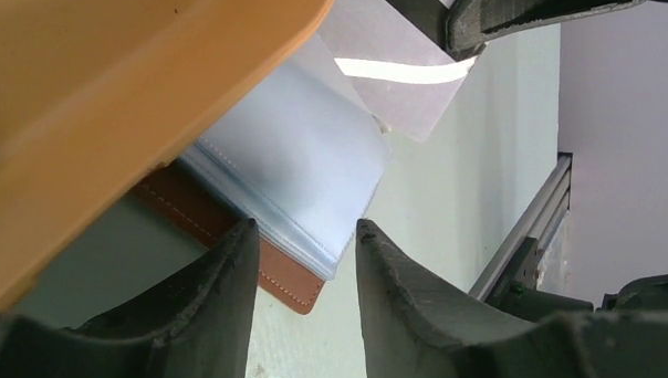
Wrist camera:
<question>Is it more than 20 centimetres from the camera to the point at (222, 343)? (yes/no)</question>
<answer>no</answer>
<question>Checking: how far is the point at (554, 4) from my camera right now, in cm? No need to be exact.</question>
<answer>It's roughly 19 centimetres from the lens.</answer>
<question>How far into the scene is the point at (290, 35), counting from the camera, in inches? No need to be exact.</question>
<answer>It's roughly 4 inches from the lens.</answer>
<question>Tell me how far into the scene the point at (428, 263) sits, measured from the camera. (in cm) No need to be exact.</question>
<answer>28 centimetres from the camera.</answer>
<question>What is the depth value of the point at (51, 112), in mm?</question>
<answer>About 99 millimetres from the camera.</answer>
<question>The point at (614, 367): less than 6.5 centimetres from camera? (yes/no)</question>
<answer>yes</answer>
